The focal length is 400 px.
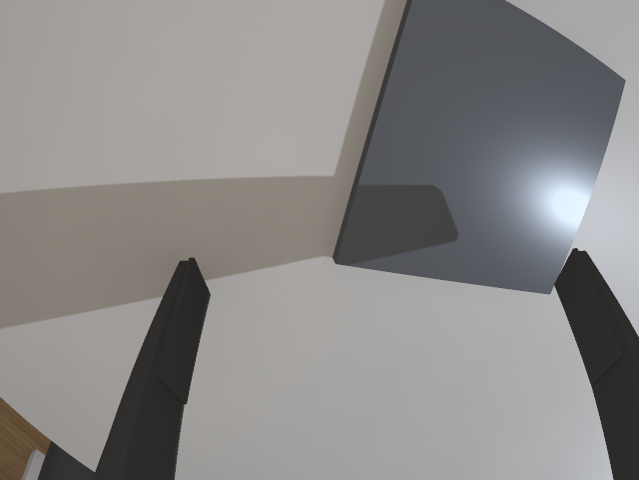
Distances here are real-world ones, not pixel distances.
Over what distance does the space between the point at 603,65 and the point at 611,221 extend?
0.212 feet

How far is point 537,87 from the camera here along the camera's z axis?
9.9cm

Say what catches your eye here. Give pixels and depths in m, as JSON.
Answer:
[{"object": "tile", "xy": [479, 149], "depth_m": 0.104}]

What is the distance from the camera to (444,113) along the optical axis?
0.10 metres

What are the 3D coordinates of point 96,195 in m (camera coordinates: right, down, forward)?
(-0.060, -0.012, 0.095)

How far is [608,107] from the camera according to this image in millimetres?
105

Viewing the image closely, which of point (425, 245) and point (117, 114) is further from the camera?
point (425, 245)

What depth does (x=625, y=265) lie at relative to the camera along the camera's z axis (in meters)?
0.14

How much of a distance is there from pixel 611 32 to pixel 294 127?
0.12m

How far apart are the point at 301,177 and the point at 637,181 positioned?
0.14 m

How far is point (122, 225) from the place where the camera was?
0.326ft

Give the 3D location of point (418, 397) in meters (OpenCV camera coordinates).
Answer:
(0.038, 0.062, 0.143)

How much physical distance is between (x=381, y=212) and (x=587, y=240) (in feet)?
0.30

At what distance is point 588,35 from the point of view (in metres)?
0.10

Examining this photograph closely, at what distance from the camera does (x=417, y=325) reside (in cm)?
12.9

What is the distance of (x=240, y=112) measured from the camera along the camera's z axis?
9.4 centimetres
